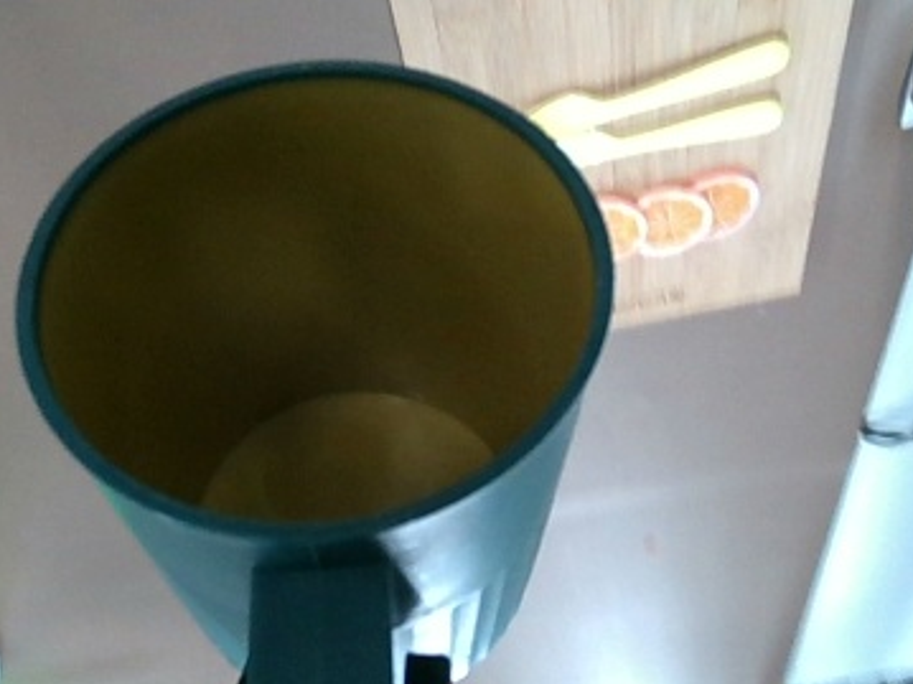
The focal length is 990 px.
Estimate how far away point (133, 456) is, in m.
0.170
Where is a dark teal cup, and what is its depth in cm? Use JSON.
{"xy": [316, 293], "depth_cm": 19.1}
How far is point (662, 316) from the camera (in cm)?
71.9
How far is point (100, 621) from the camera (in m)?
1.069
